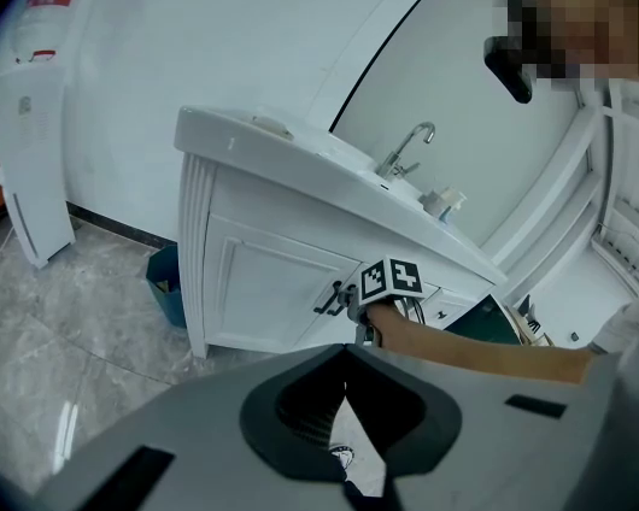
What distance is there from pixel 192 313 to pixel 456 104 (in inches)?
52.79

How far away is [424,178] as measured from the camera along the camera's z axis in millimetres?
843

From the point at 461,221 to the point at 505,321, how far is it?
74.3 cm

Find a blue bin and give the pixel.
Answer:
[165, 287]

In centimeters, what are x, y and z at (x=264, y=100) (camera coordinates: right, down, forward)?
(-19.9, -52.3, 50.2)

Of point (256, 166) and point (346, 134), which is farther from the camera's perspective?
point (346, 134)

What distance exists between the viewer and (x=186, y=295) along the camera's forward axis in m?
0.371

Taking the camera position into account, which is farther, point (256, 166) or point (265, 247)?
point (265, 247)

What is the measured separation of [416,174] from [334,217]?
816 mm

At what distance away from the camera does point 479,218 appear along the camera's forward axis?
1038mm

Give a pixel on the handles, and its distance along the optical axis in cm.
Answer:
[332, 299], 39.8 cm

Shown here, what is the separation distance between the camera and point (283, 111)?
1.742 ft

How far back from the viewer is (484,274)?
431 mm

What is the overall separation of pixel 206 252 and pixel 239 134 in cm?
21.6

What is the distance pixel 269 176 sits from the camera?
0.665 ft

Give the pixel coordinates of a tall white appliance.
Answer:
[36, 133]

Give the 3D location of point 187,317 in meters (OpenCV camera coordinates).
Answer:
(-0.358, 0.164, 0.427)

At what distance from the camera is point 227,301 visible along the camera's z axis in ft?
1.321

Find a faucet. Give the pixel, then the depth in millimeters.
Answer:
(392, 159), 605 millimeters

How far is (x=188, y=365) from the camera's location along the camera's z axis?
561 millimetres

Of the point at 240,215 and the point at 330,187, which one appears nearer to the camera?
the point at 330,187
